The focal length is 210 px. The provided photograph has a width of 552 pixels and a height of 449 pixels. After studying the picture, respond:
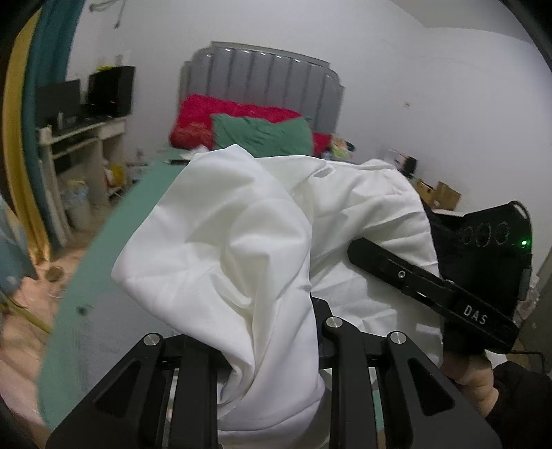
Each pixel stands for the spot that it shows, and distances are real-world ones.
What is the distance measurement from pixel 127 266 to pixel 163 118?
1.859 meters

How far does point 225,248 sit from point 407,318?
13.3 cm

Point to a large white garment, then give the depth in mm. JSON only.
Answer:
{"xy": [242, 241], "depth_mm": 96}

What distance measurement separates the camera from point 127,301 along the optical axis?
1.200 ft

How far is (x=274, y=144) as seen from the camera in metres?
1.160

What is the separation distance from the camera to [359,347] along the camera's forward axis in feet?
0.229

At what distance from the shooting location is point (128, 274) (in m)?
0.077

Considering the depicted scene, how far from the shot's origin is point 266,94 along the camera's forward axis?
1.525 m

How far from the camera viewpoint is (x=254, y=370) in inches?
2.78

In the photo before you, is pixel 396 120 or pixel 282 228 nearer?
pixel 282 228

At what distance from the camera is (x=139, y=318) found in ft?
1.126

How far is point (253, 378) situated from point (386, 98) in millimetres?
2494

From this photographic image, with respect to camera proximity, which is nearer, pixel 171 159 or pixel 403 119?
pixel 171 159

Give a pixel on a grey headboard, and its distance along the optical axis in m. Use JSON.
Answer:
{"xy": [262, 82], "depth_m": 1.459}

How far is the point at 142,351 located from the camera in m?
0.063

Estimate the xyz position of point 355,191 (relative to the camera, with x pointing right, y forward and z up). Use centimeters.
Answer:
(6.3, 15.1, 2.6)

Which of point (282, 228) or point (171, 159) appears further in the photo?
point (171, 159)

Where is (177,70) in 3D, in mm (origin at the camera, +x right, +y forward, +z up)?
(-756, 1254, 1247)

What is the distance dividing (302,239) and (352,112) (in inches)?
85.06
